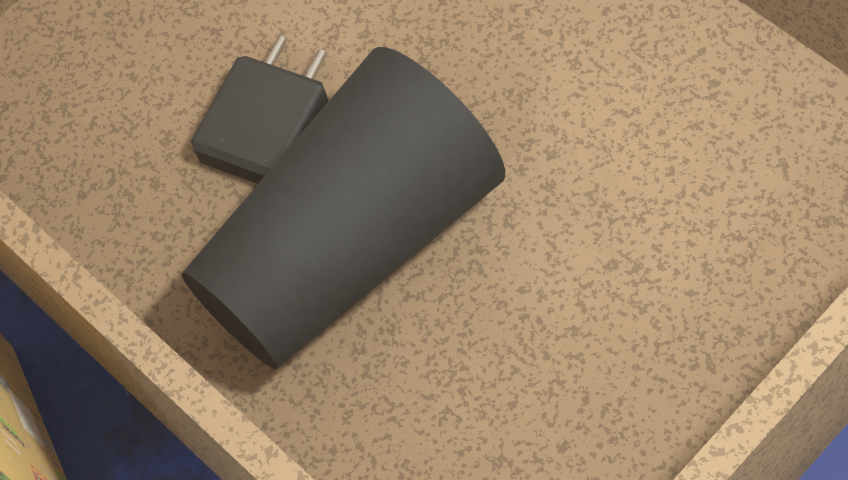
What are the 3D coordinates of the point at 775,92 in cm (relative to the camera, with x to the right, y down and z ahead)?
(14.2, -6.0, 69.2)

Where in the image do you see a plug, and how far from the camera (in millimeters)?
[258,114], 695 millimeters

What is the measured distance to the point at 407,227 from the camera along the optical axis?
63.2cm

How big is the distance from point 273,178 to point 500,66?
12.7 centimetres

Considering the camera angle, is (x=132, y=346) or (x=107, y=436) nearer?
(x=132, y=346)

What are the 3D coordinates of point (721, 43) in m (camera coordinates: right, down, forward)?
(0.122, -0.081, 0.704)

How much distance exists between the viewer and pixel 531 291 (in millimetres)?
667

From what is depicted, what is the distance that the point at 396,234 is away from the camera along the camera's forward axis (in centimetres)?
63.0

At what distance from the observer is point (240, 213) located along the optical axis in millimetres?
632

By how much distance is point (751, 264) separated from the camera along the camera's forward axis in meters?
0.661

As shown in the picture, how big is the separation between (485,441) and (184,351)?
0.125 meters

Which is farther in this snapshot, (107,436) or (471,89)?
(471,89)

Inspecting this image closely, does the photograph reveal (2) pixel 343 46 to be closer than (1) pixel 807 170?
No

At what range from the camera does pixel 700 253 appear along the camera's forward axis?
2.185ft

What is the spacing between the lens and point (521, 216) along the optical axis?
0.681 m

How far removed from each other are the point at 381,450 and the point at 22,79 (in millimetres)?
234

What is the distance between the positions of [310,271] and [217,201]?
96 millimetres

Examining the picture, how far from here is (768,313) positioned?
652 millimetres
